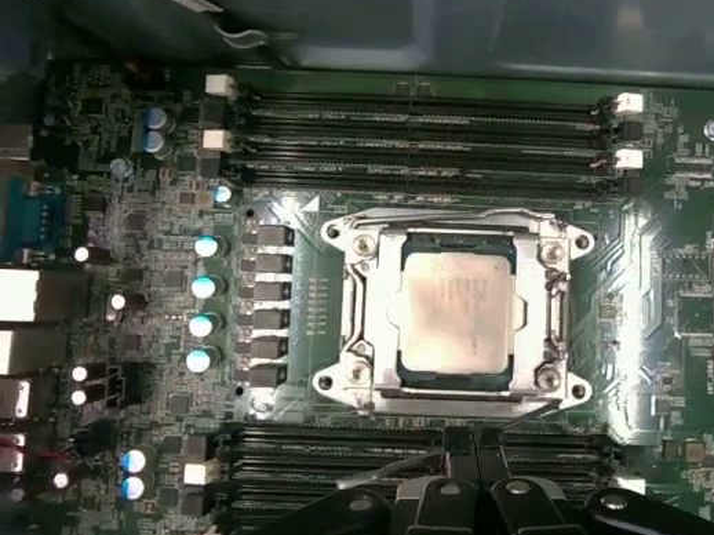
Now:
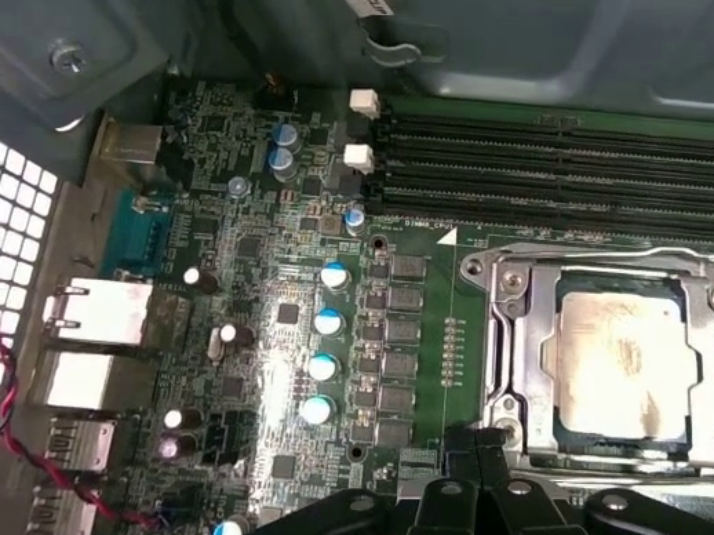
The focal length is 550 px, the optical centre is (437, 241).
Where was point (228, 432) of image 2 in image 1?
[126, 381]
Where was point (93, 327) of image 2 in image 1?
out of view
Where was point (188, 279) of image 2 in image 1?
[78, 257]
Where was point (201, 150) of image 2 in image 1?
[84, 133]
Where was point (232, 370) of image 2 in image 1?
[130, 328]
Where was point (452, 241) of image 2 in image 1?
[315, 208]
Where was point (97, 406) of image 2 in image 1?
[6, 371]
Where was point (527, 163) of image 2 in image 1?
[380, 133]
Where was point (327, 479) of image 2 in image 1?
[216, 412]
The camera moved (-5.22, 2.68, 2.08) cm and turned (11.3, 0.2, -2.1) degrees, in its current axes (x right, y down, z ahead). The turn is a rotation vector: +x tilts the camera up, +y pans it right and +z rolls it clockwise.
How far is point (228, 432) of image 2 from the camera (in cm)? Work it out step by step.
In image 1: (126, 381)
Lens distortion: small
With the camera's turn undone = (126, 381) rotated by (-11.3, -0.2, 2.1) degrees = (94, 492)
Shift in x = 94 - 228 = -134 px
Pixels from centre = 94 - 437 = -343 px
Depth = (focal length × move right - pixels from centre × move ahead) / shift = (550 × (-5.22) - (-343) × 2.08) / (-134) = (-2871 - (-713.44)) / (-134) = -2157.56 / (-134) = 16.1 cm
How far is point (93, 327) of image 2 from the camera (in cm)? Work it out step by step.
In image 1: out of view, so can't triangulate
Depth by eye ≈ 14.4 cm
